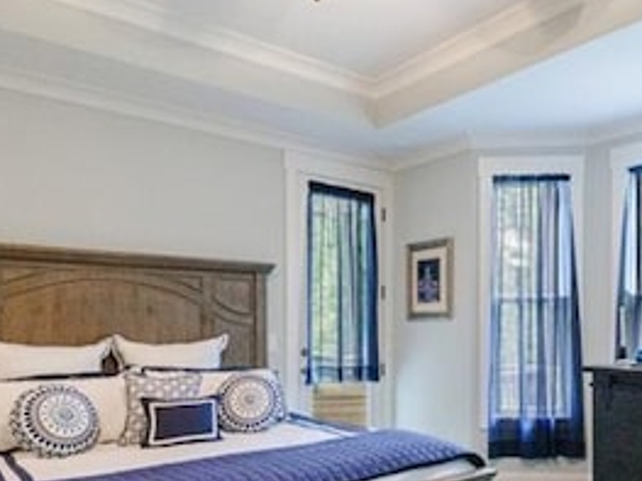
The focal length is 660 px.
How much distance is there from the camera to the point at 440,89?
4.00 m

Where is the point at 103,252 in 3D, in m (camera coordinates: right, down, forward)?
(-1.20, 0.10, 3.83)

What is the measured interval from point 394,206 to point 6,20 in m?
2.89

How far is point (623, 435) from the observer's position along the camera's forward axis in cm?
355

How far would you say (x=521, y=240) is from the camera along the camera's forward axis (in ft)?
15.0

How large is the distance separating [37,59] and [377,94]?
1990 millimetres

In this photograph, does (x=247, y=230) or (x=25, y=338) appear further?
(x=247, y=230)

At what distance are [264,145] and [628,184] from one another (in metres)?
2.44

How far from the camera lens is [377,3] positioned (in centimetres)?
344

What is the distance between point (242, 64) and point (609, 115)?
2.28 metres

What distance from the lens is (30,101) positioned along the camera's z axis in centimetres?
384

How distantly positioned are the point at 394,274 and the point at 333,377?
98 centimetres

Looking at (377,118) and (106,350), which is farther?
(377,118)

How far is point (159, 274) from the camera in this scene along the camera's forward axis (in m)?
4.03

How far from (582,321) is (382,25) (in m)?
2.30

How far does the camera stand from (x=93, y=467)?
7.79ft

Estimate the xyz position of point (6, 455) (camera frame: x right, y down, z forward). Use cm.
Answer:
(-125, 87, 265)

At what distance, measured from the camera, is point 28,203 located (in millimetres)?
3760

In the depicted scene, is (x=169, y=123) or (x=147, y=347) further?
(x=169, y=123)

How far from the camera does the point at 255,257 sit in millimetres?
4497

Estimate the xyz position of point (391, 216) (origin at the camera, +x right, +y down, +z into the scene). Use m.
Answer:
(0.58, -0.17, 5.23)
